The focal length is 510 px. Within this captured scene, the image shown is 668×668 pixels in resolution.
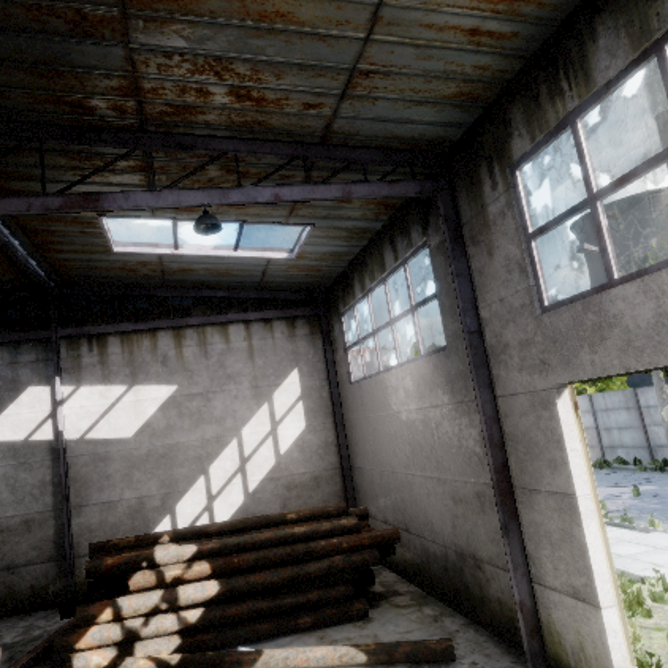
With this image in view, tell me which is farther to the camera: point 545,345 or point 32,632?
point 32,632

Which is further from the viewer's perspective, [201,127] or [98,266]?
[98,266]

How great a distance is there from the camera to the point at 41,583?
12.2 meters

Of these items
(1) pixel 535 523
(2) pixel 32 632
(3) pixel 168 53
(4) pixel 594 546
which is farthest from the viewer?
(2) pixel 32 632

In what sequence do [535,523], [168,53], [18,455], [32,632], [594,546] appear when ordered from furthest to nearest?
[18,455] → [32,632] → [535,523] → [594,546] → [168,53]

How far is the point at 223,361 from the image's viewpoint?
1481 cm

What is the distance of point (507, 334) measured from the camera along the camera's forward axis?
25.0 ft

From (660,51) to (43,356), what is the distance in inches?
561

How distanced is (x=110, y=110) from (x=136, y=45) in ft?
4.38

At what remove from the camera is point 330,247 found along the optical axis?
40.9 feet

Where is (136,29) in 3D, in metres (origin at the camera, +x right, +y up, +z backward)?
(-2.24, 3.42, -5.62)

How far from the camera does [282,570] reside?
31.7ft

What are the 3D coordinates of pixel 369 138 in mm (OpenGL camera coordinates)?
(505, 3024, -8141)

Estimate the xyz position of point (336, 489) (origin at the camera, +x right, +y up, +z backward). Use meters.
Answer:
(0.01, -4.64, -14.94)

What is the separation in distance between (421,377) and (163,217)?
20.1 ft

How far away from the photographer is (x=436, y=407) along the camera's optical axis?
9791 mm

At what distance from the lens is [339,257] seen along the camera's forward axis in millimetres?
13139

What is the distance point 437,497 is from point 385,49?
7.68m

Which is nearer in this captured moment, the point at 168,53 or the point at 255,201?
the point at 168,53

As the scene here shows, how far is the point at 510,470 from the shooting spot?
7802mm

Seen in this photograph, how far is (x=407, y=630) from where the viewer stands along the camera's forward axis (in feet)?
29.6

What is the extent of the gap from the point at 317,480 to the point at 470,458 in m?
7.03

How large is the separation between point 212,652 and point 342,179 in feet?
27.7
